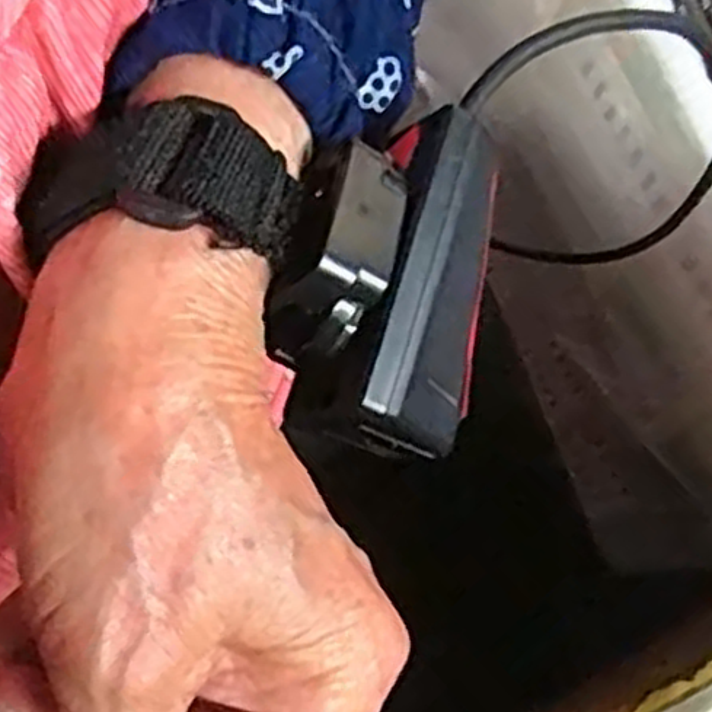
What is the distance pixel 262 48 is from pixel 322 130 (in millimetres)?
22

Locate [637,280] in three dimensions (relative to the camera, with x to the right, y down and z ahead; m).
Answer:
(0.139, -0.037, 0.491)

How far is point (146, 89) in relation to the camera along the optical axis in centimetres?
19.4

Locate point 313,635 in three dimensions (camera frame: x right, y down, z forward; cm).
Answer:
(-0.7, 4.9, 17.2)

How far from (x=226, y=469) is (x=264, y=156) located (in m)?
0.058

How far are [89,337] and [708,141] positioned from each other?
10.77 inches

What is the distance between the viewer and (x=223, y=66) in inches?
7.32

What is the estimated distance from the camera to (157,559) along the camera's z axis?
157 millimetres

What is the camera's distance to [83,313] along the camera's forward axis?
163 millimetres

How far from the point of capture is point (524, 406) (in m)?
0.412

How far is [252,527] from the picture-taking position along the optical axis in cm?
16.4

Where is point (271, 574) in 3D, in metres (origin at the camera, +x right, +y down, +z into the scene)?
(-0.014, 0.037, 0.166)

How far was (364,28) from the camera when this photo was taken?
202mm

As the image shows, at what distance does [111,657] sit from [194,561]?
0.065 feet

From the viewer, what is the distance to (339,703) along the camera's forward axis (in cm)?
17.5

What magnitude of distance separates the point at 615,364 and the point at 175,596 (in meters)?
0.395

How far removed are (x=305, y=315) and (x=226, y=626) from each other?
0.194 feet

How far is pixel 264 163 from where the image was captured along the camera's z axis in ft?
0.590
